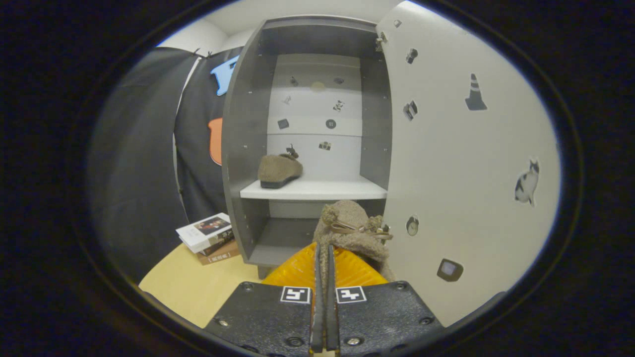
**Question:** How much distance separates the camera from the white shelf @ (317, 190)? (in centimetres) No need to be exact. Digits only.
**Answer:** 37

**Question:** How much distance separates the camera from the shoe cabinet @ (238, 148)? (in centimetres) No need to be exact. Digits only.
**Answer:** 32

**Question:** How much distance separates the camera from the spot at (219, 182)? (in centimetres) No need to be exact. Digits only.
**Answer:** 71

